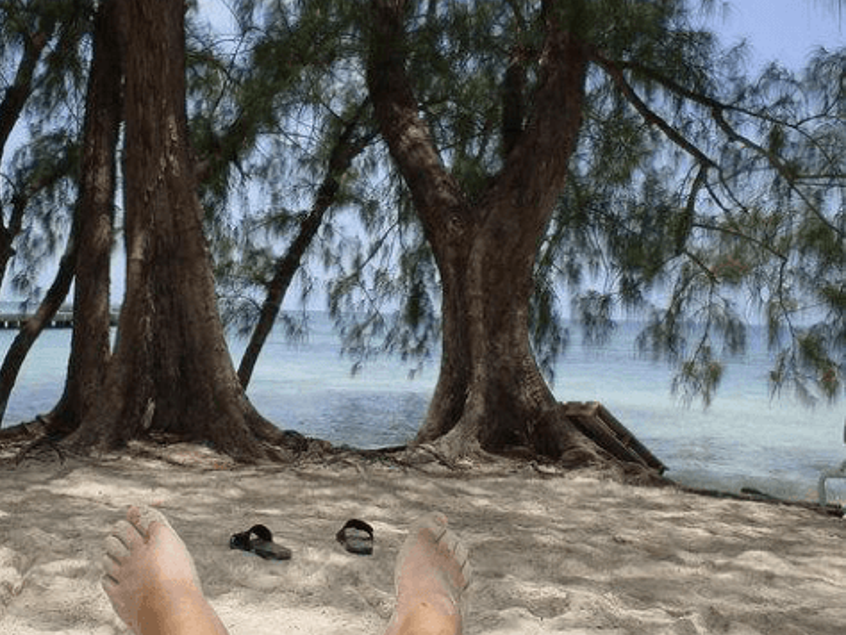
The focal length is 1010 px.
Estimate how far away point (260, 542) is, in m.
2.379
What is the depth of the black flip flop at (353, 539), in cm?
248.2
